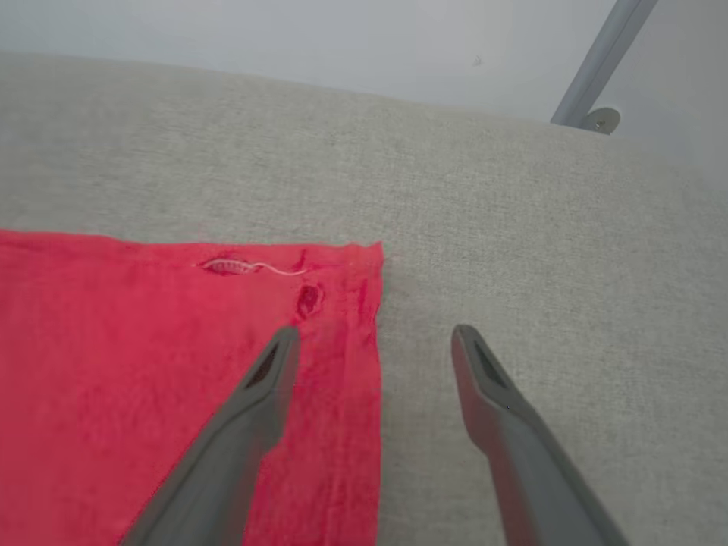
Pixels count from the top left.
Which one is closer to the lens, the spot at 97,167 or the spot at 482,146, in this image?
(A) the spot at 97,167 (B) the spot at 482,146
A
Of the spot at 503,331 and the spot at 603,245, which lies nearer to the camera?
(A) the spot at 503,331 (B) the spot at 603,245
A
Please tell me the depth of the spot at 96,510 as seen from the camera.
(A) 0.079 m (B) 0.205 m (C) 0.127 m
C
Say how far the spot at 96,510 is from the spot at 97,167.
(A) 0.584 m (B) 1.073 m (C) 0.173 m (D) 0.318 m
C
